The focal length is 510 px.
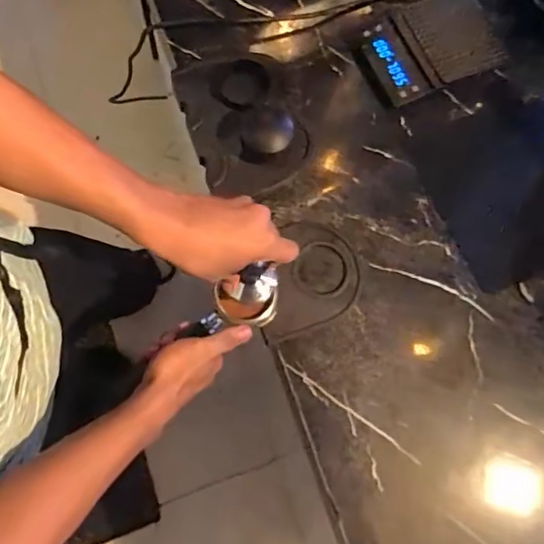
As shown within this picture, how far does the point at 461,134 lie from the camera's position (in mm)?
679

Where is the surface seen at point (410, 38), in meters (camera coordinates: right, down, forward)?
(0.192, -0.326, 0.694)

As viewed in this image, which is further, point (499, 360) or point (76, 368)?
point (76, 368)

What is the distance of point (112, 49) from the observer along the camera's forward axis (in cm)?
188.7

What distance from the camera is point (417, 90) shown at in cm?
67.7

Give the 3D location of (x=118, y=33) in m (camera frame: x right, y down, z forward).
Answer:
(-0.591, -0.920, 1.843)

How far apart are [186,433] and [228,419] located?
13.1 cm

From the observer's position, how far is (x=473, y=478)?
60.2cm

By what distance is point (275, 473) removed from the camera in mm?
1464

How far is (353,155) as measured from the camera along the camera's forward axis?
674 millimetres

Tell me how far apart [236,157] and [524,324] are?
40.1 cm

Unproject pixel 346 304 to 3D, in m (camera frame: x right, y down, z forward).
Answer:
(0.087, 0.035, 0.628)

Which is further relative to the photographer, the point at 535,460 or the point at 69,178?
the point at 535,460

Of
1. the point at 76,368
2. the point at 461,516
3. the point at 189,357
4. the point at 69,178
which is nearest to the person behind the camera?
the point at 69,178

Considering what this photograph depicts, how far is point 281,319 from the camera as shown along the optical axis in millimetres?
611

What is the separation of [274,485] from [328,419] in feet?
3.058

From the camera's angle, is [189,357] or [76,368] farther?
[76,368]

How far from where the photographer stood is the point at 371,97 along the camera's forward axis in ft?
2.250

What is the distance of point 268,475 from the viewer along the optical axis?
4.811ft

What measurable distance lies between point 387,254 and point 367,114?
0.193 metres

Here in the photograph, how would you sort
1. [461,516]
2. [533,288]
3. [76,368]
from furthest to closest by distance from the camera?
1. [76,368]
2. [533,288]
3. [461,516]

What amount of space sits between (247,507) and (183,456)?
240 millimetres

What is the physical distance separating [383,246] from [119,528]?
110.4 centimetres
